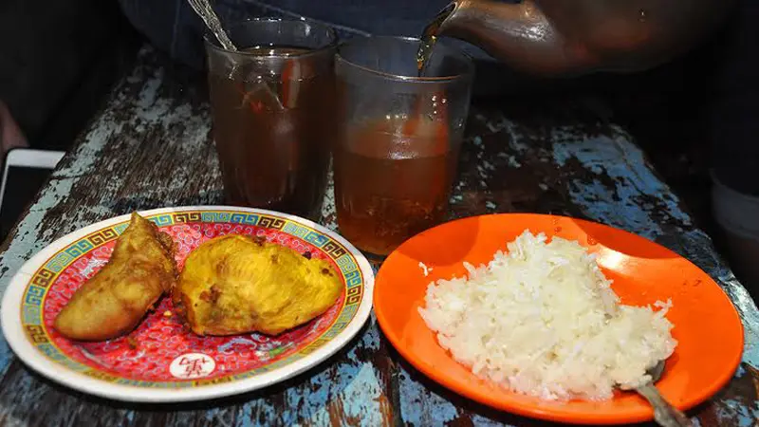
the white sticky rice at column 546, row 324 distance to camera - 0.53 metres
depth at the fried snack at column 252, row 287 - 0.53 metres
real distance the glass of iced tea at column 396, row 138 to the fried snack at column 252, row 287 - 0.13 metres
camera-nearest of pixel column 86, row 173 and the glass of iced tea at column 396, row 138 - The glass of iced tea at column 396, row 138
